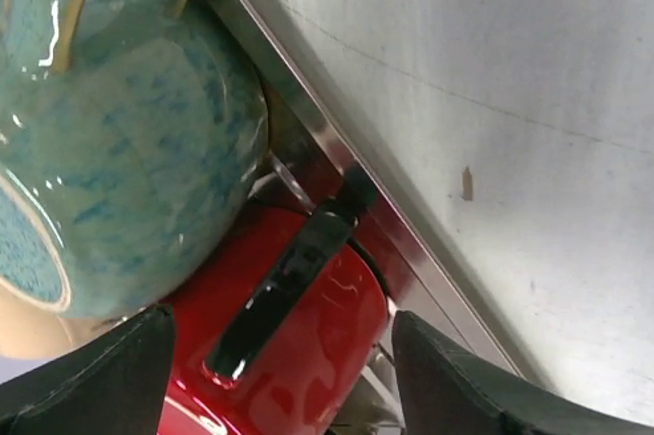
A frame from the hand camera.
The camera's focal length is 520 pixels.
> If this image loads line by line from the top down, which of the glossy red mug at column 281, row 317 or the teal mug at column 72, row 112 appears on screen first?
the teal mug
> Which word wrongly describes where the teal mug at column 72, row 112 is relative to the glossy red mug at column 281, row 317, left or right?
right
> If I pad the canvas so the teal mug at column 72, row 112 ends up centred, which side needs the extra padding, left or right?
left
